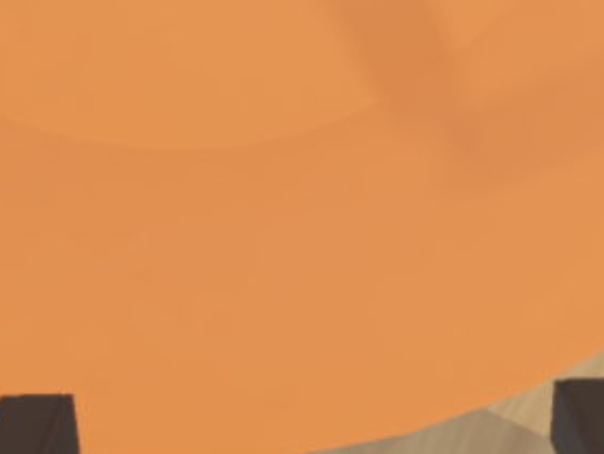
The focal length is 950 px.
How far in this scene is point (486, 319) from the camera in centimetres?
16.6

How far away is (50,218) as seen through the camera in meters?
0.17

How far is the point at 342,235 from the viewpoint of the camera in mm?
165

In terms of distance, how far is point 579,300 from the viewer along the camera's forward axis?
0.536ft

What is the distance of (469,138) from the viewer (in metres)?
0.16

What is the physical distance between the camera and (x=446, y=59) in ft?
0.52

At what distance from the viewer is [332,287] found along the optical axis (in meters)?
0.17

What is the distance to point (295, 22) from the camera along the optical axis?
0.16m
